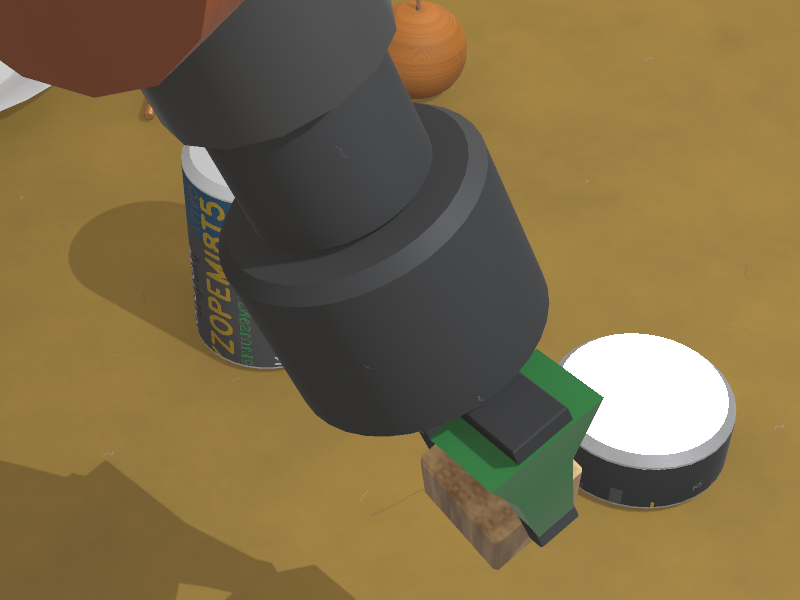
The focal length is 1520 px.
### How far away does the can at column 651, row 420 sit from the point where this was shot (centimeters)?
It's about 68 cm away.

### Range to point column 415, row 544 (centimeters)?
67 cm from the camera.

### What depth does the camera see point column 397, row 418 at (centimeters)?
Estimated at 43 cm.

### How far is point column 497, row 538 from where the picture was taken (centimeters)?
The depth is 49 cm.

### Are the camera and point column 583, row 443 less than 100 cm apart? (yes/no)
yes

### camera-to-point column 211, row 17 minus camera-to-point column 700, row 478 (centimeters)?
Close to -36 cm.

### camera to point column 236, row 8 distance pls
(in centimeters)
Looks like 35 cm.

